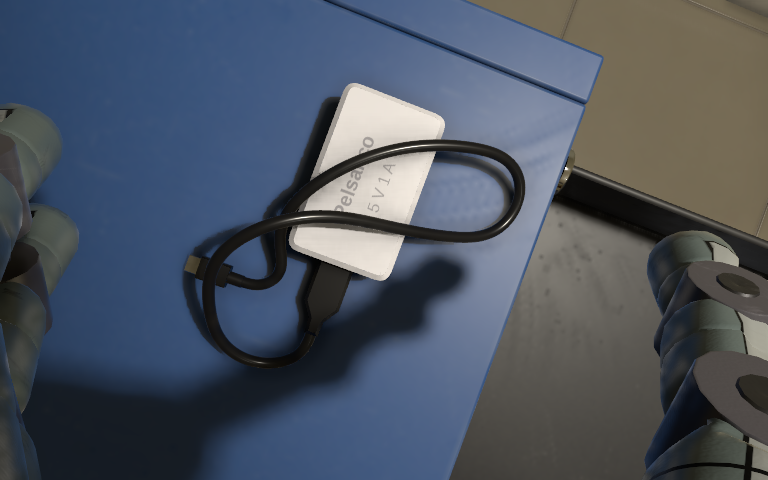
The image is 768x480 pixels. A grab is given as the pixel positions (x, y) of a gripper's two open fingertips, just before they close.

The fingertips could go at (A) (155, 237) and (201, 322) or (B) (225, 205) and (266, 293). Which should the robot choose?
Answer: B

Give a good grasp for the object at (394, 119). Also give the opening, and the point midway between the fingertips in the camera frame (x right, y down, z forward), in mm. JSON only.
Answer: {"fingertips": [[278, 149], [416, 289]], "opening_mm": 74, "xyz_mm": [-14, -7, 212]}

